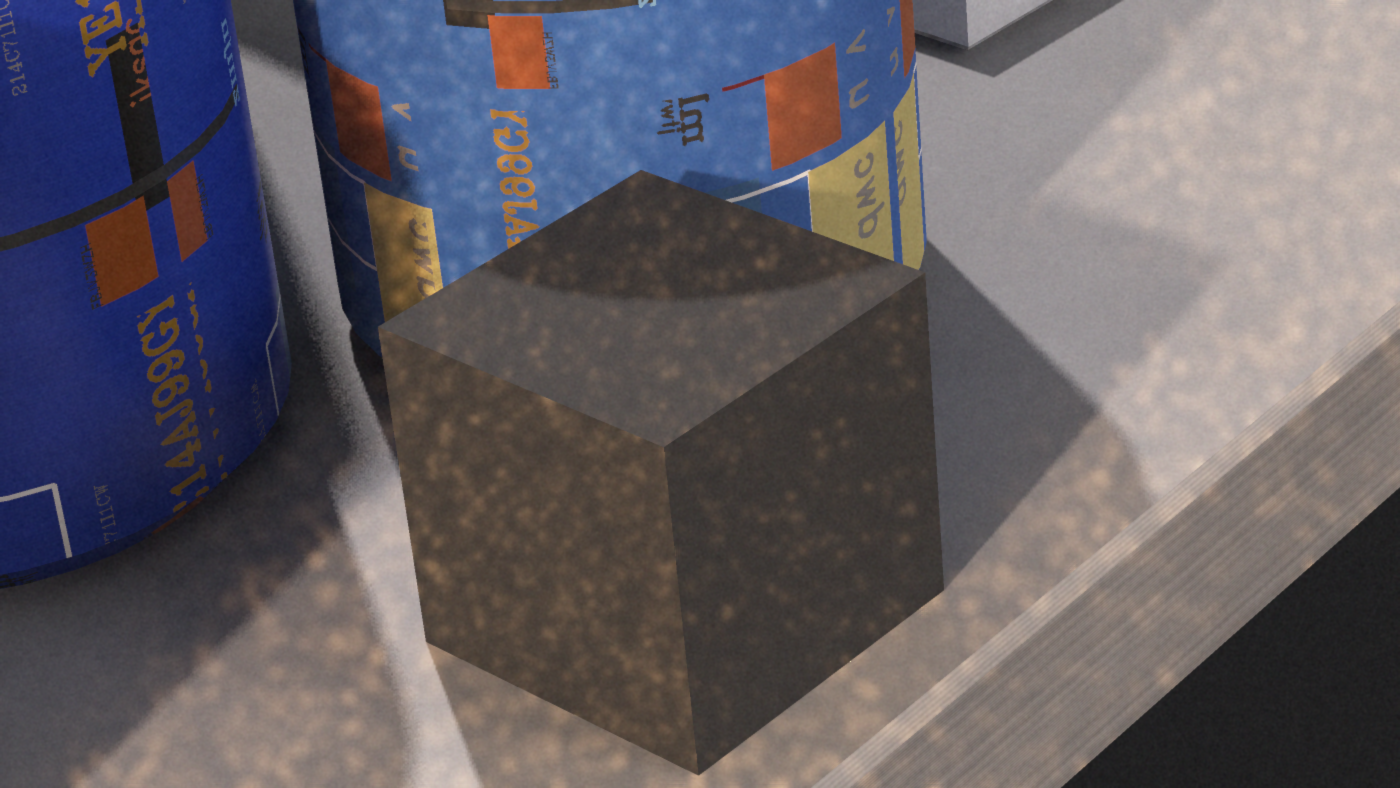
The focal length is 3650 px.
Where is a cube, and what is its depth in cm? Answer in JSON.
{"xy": [668, 463], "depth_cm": 39.4}
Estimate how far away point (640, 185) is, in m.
0.443
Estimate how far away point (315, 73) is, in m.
0.474
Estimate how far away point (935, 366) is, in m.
0.487
